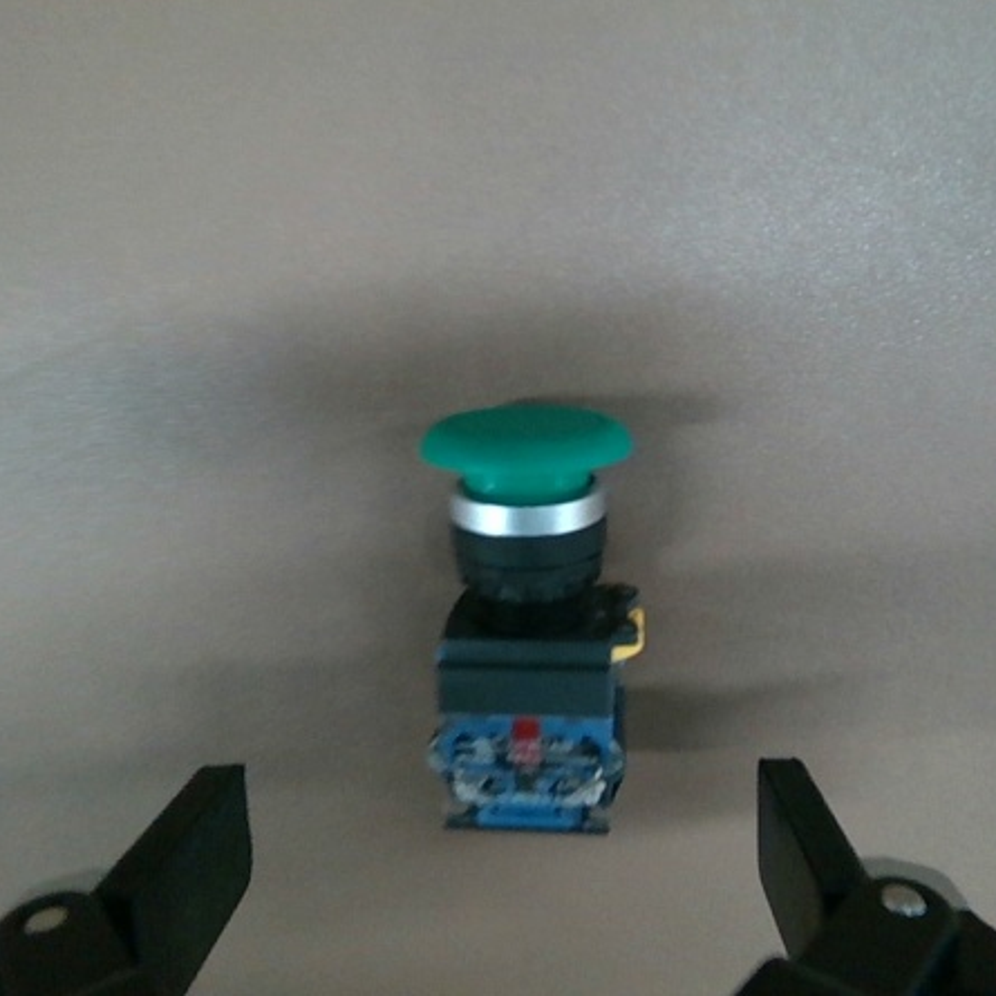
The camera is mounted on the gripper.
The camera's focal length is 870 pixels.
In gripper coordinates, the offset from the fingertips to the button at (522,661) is 0.4 cm to the right, 2.5 cm up and 0.6 cm back.
